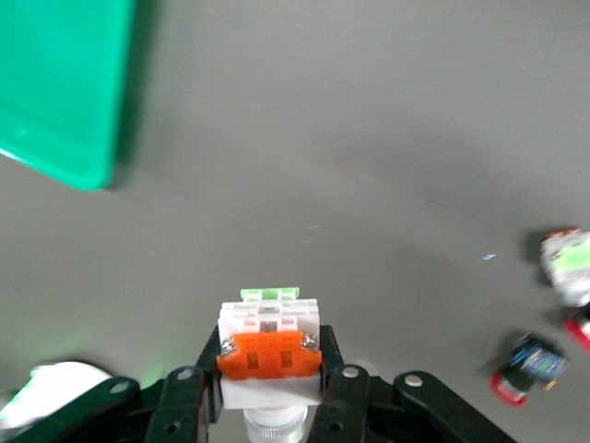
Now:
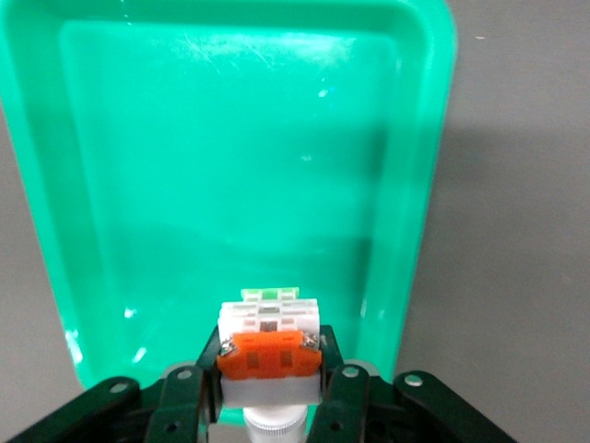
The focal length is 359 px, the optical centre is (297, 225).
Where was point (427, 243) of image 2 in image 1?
[161, 37]
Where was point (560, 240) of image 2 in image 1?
[253, 67]
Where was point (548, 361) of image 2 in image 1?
[241, 178]
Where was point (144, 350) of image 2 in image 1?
out of view
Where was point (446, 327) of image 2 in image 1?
[172, 123]
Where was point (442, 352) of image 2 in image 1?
[169, 146]
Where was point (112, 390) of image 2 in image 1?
on the gripper
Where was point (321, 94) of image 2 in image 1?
out of view
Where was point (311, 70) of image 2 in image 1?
out of view
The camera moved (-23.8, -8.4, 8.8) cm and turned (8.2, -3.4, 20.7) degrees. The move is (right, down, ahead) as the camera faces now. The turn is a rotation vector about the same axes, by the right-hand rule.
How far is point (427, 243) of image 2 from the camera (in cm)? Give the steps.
In image 1: (161, 37)
Lens distortion: small
Corrected for the turn = (161, 37) rotated by (-8.2, 3.4, -20.7) degrees = (146, 152)
Disparity in x = 146 - 427 = -281 px
Pixels from centre = 146 - 297 = -151 px
Depth = (focal length * move right - pixels from centre * move ahead) / disparity = (359 * (-23.8) - (-151) * 8.8) / (-281) = (-8544.2 - (-1328.8)) / (-281) = -7215.4 / (-281) = 25.7 cm
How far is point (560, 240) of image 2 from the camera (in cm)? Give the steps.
In image 1: (253, 67)
Lens distortion: small
Corrected for the turn = (253, 67) rotated by (-8.2, 3.4, -20.7) degrees = (235, 145)
Disparity in x = 235 - 560 = -325 px
Pixels from centre = 235 - 297 = -62 px
Depth = (focal length * move right - pixels from centre * move ahead) / disparity = (359 * (-23.8) - (-62) * 8.8) / (-325) = (-8544.2 - (-545.6)) / (-325) = -7998.6 / (-325) = 24.6 cm
